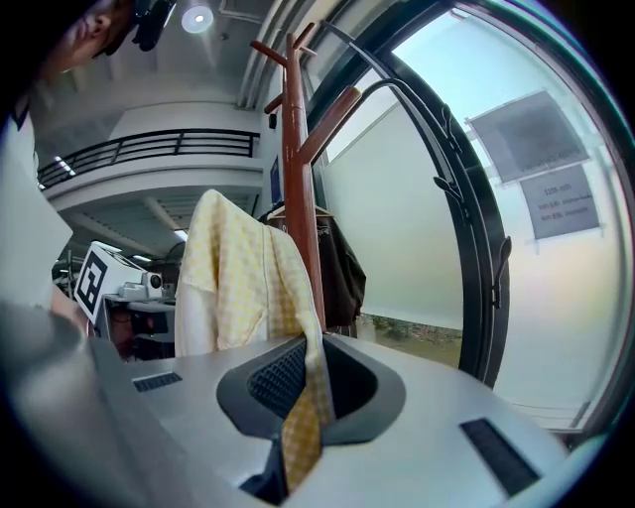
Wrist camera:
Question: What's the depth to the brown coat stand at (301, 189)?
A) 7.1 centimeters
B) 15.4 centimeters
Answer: B

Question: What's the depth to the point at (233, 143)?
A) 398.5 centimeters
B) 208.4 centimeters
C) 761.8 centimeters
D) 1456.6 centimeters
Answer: B

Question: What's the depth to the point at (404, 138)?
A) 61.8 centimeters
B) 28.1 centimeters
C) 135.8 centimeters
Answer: A

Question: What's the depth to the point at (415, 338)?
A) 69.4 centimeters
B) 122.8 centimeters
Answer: A

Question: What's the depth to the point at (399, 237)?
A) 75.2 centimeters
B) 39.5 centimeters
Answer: A

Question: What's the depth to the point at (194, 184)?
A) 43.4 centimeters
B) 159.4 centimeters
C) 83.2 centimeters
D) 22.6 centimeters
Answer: B

